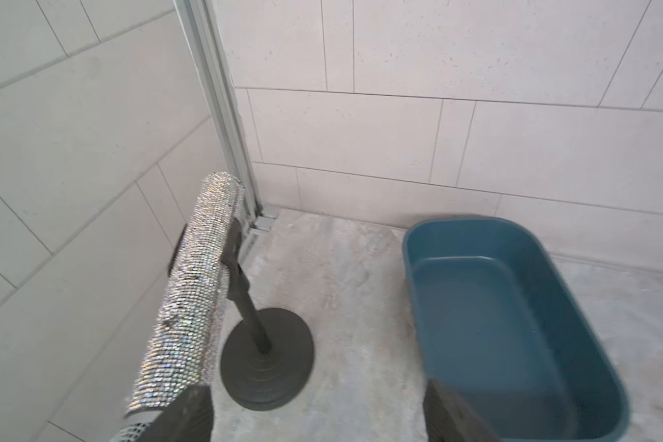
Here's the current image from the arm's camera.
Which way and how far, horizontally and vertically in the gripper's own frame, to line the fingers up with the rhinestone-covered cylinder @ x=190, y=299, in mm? left: 75mm / down: 40mm
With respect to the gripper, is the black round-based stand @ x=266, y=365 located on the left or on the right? left
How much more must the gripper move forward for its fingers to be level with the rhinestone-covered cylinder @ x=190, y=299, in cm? 8.4cm
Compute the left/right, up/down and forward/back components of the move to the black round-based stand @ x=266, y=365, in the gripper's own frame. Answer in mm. left: 59mm / down: 216mm / forward: 187mm
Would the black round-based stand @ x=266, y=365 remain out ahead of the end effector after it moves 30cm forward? no
